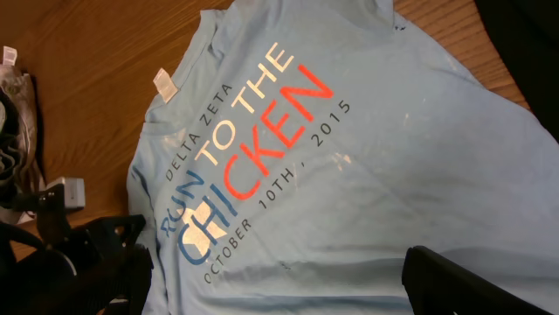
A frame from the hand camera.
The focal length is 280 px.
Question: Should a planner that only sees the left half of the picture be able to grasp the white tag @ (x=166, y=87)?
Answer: Yes

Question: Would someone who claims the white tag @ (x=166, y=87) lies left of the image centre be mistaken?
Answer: No

